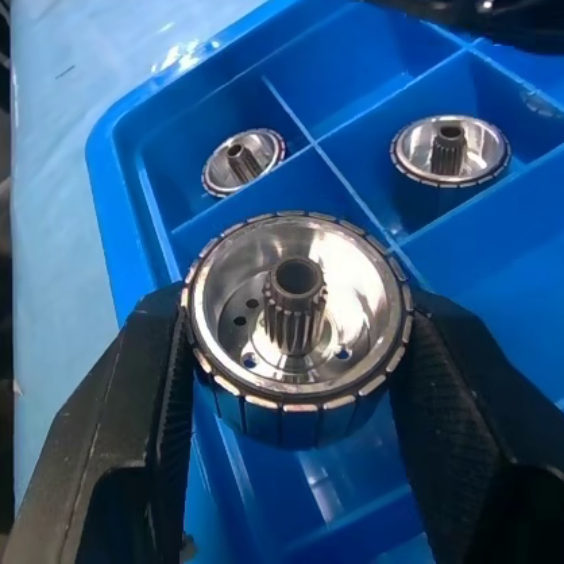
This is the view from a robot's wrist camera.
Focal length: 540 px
How wide does the metal roller at (x=297, y=304) measure?
A) 68 mm B) 35 mm
Answer: B)
Which lies at the greater depth: the blue tray at (x=561, y=243) or the metal roller at (x=297, y=304)?
A) the blue tray B) the metal roller
Answer: A)
